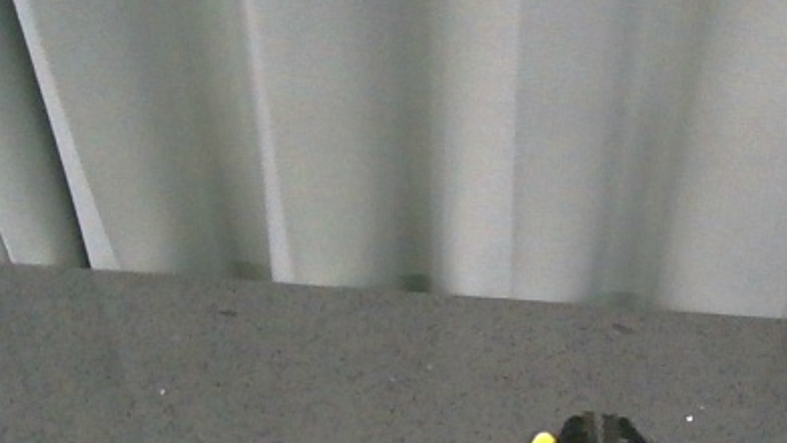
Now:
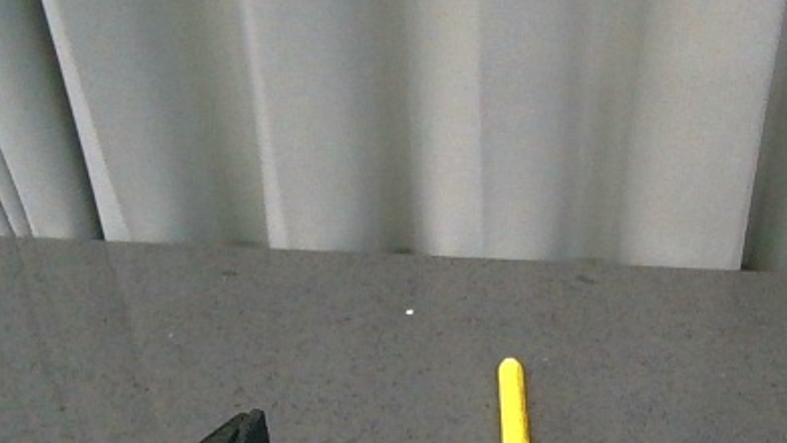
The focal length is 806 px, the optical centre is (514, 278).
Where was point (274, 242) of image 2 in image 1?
[278, 275]
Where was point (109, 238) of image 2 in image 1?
[95, 266]
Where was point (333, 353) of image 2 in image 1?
[344, 418]
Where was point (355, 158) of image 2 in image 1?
[370, 187]
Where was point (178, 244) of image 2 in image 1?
[171, 276]
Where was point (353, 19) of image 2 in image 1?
[371, 35]
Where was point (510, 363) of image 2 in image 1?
[545, 437]
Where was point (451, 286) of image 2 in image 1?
[475, 334]
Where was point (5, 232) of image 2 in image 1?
out of view
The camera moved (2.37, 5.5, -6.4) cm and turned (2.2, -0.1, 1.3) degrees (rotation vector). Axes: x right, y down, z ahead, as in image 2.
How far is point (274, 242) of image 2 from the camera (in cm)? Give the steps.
Same point in image 1: (278, 275)
Lens distortion: small
Without the rotation = (278, 275) rotated by (-2.2, 0.1, -1.3) degrees = (280, 311)
Parallax in y = 311 - 242 = 69 px
Pixels from centre = 311 - 278 = 33 px
Depth = (focal length · move down - pixels from centre · move ahead) / parallax = (806 · 5.5 - 33 · (-6.4)) / 69 = (4433 - (-211.2)) / 69 = 4644.2 / 69 = 67.3 cm
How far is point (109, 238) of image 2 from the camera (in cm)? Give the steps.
Same point in image 1: (95, 266)
Lens distortion: small
Without the rotation = (95, 266) rotated by (-2.2, 0.1, -1.3) degrees = (97, 306)
Parallax in y = 306 - 238 = 68 px
Pixels from centre = 306 - 278 = 28 px
Depth = (focal length · move down - pixels from centre · move ahead) / parallax = (806 · 5.5 - 28 · (-6.4)) / 68 = (4433 - (-179.2)) / 68 = 4612.2 / 68 = 67.8 cm
